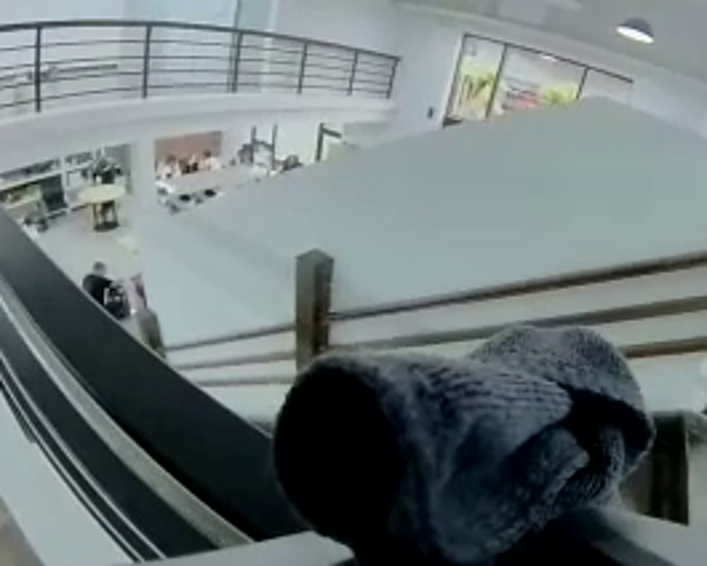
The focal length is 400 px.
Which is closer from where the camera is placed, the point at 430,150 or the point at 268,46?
the point at 430,150

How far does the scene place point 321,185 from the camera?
2061mm

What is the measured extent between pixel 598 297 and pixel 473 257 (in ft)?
1.79

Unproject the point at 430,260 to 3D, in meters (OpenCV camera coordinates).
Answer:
(0.331, -0.103, 1.779)

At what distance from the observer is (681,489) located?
2.733 ft

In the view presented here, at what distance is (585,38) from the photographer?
517.5 cm

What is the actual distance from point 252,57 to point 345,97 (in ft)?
6.14

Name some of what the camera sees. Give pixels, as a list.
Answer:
- handrail [36, 308]
- bunched dark grey cloth [470, 417]

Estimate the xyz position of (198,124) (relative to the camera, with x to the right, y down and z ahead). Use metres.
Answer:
(-2.040, -1.975, 5.322)

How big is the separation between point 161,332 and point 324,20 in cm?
530.4

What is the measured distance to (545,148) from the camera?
1315 millimetres

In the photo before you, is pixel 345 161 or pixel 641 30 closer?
pixel 345 161

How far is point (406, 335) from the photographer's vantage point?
1.96m

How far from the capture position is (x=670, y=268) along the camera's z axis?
1.07 meters

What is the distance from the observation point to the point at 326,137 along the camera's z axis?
818.5 centimetres

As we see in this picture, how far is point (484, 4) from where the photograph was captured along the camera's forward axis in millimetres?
5792

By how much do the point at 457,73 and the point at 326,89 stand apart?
8.020 feet

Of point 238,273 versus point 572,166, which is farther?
point 238,273
